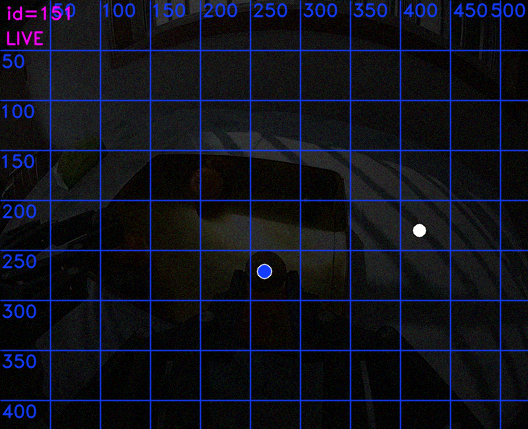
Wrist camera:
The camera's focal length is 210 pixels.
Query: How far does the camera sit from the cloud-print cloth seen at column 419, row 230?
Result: 21.2 cm
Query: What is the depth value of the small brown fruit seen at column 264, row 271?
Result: 11.0 cm
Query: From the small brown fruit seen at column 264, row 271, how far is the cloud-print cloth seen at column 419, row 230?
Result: 22.2 cm
